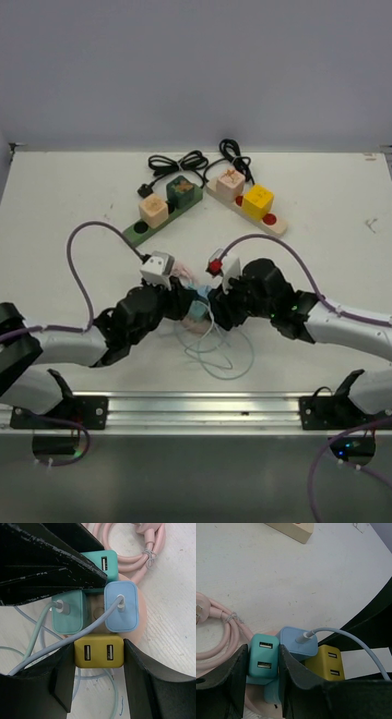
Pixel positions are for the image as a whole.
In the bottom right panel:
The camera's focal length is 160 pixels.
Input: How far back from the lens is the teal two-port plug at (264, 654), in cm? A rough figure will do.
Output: I'd say 14 cm.
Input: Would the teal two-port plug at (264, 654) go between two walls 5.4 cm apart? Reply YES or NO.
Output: YES
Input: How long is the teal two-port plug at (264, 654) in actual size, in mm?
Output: I'd say 46 mm.
